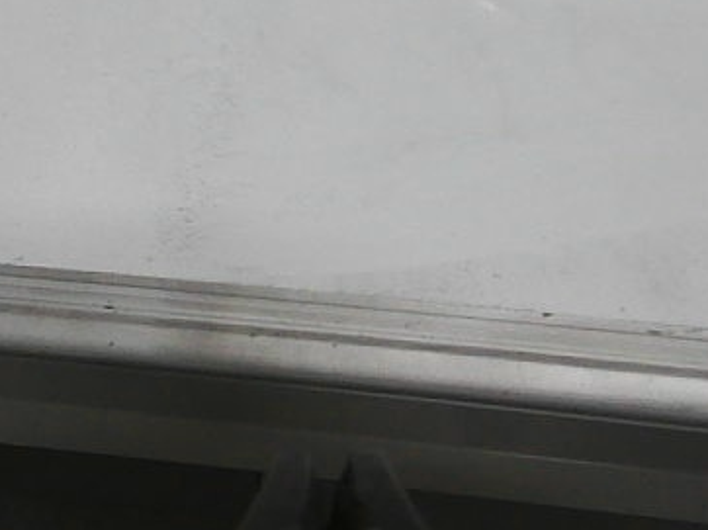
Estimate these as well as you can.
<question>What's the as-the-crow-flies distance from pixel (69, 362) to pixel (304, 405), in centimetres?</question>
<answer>5 cm.</answer>
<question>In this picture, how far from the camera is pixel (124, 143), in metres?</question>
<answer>0.22 m.</answer>
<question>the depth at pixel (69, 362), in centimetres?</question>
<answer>21 cm.</answer>
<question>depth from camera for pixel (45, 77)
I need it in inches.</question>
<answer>9 in.</answer>
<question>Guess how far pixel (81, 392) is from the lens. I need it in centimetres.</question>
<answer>21 cm.</answer>
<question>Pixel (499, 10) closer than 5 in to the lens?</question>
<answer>No.</answer>
